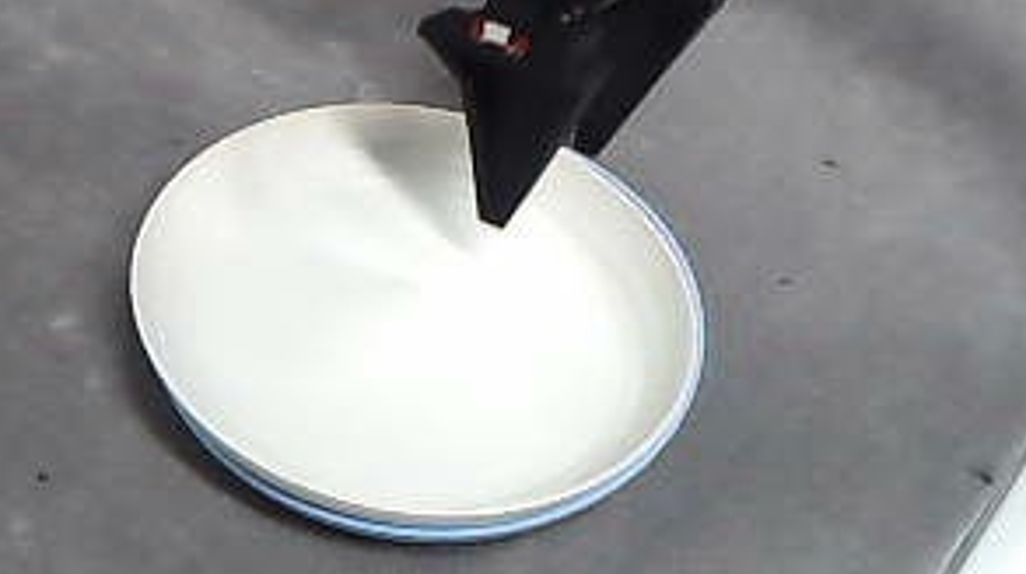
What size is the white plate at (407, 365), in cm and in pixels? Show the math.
Actual size ≈ 20.1 cm
Edge pixels: (138, 318), (698, 318)
Size in pixels = 698 − 138 = 560 px
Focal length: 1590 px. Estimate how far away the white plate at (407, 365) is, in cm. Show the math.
Depth = focal length × actual size / size in pixels = 1590 × 20.1 / 560 = 57.1 cm
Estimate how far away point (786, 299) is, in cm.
62.1
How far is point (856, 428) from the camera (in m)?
0.583
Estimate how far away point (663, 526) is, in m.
0.548
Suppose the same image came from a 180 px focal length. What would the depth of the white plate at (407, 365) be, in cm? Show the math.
Depth = focal length × actual size / size in pixels = 180 × 20.1 / 560 = 6.5 cm
